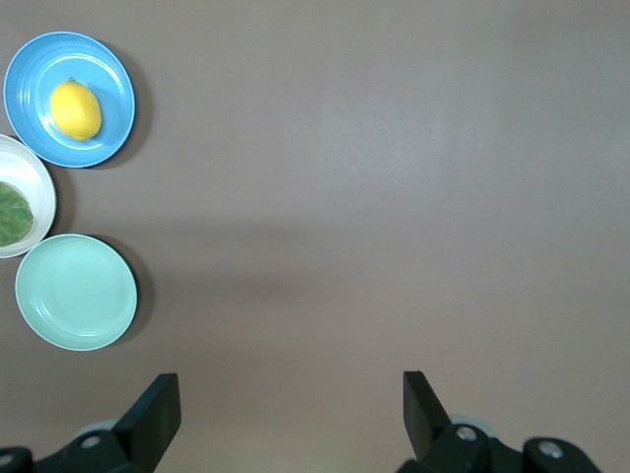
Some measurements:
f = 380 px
If this photo were rotated 360 degrees, which side would the lemon be on, left or right? left
If you slide a sheet of paper up over the printed photo from its bottom edge, which of the lemon or the lettuce gets hidden first? the lettuce
